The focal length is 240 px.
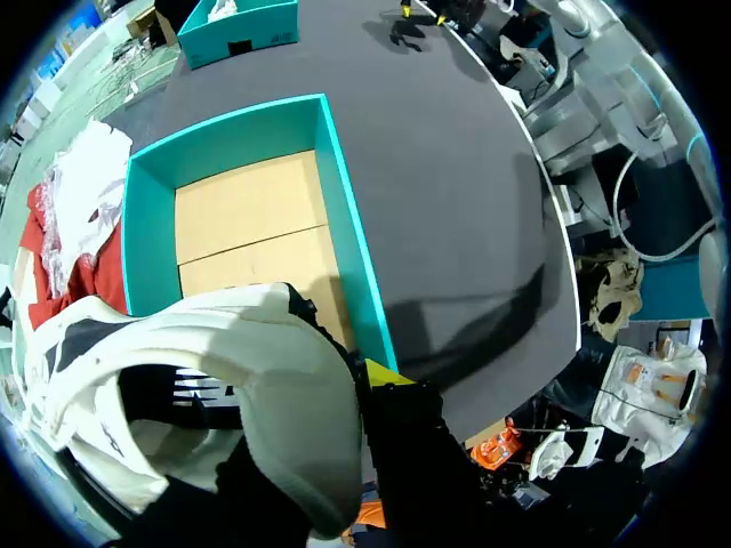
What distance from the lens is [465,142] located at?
45.1 cm

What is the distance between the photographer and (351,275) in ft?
1.00

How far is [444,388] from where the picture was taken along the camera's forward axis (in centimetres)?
39.4

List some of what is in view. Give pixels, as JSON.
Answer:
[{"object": "white shoe", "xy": [229, 388]}]

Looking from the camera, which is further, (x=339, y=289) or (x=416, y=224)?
(x=416, y=224)

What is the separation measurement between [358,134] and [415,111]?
159mm

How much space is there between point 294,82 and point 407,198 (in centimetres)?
36.1

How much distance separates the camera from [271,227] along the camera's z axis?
1.176 ft

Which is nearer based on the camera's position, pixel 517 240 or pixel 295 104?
pixel 295 104

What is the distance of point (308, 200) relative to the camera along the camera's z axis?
0.37m

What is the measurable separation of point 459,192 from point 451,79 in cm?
38.7

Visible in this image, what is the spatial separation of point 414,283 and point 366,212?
14.3cm

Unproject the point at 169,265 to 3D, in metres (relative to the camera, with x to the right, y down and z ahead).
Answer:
(-0.298, -0.012, 0.299)

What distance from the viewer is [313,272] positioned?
14.34 inches

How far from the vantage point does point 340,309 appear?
36.7cm

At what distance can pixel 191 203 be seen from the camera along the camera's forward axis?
335mm

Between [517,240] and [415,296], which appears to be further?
[517,240]

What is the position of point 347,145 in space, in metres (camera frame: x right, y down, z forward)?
(-0.018, -0.234, 0.399)
